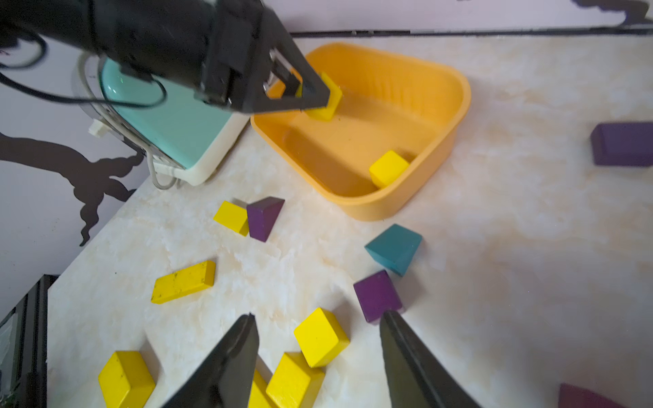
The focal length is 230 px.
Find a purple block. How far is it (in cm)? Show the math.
Pixel: (377, 295)
Opposite edges: (360, 305), (395, 289)
Apparent size = √((395 − 360)² + (305 − 289)²) = 38 px
True size ≈ 3.0 cm
Distance = focal length × true size / apparent size = 230 × 3.0 / 38 = 18.2 cm
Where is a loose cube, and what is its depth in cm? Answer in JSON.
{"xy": [320, 338], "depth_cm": 18.3}
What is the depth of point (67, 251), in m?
0.494
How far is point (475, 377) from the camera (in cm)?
15.9
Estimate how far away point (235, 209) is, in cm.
31.4
